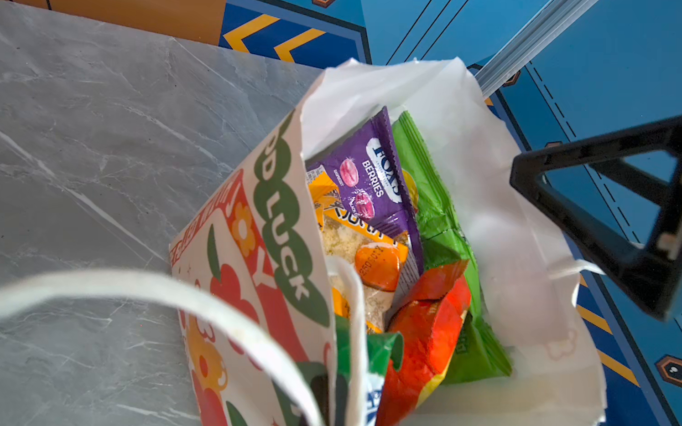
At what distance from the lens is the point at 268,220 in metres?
0.110

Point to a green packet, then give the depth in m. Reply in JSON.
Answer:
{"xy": [438, 224], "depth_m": 0.211}

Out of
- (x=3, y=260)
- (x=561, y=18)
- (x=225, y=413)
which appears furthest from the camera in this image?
(x=561, y=18)

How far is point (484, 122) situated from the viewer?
199 mm

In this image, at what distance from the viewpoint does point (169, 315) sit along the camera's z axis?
0.956 ft

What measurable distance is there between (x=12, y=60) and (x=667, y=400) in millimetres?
1011

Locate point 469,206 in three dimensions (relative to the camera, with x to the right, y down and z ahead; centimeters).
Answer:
(8.6, -0.4, 21.0)

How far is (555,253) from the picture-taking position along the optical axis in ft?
0.594

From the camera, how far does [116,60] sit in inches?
14.72

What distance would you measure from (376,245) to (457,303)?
0.050 metres

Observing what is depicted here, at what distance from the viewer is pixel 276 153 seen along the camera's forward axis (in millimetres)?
110

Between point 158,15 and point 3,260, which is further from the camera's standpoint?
point 158,15

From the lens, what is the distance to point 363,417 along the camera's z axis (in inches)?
2.93

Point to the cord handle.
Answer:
(92, 281)

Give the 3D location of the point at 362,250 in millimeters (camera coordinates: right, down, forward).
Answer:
(11, 19, 163)

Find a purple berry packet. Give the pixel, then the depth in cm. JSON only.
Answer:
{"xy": [371, 177], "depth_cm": 19.7}

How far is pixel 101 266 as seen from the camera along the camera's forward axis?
28.0 cm

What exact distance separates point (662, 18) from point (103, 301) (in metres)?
0.866

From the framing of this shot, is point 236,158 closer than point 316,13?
Yes

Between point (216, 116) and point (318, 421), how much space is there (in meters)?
0.414

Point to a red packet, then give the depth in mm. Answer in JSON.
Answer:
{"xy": [423, 329], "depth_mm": 147}
